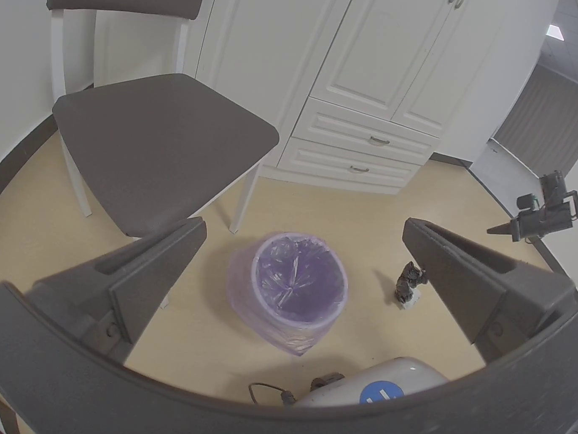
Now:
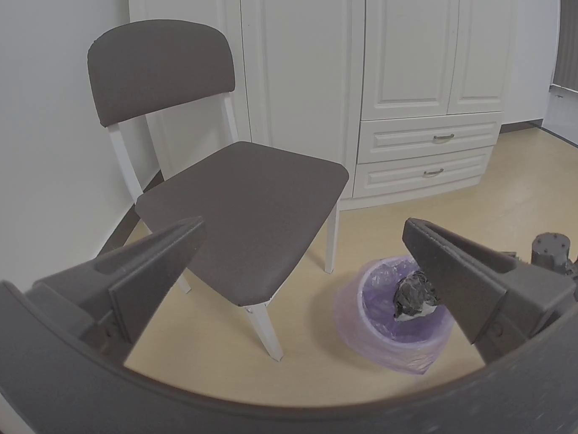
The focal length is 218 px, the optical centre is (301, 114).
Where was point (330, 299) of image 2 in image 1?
[226, 259]
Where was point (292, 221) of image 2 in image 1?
[207, 164]
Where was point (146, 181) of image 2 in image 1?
[75, 89]
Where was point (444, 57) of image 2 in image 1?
[408, 68]
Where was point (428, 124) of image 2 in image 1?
[369, 123]
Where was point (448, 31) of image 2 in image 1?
[422, 47]
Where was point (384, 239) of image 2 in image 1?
[293, 215]
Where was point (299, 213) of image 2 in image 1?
[217, 159]
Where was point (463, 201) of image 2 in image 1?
[377, 205]
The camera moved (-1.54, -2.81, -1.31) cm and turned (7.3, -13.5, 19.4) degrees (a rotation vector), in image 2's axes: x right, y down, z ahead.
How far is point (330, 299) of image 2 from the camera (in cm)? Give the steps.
Match in image 1: (226, 259)
Lens distortion: too large to triangulate
Depth by eye ≈ 55.6 cm
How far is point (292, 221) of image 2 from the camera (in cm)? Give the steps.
Match in image 1: (207, 164)
Lens distortion: too large to triangulate
Depth by eye ≈ 35.8 cm
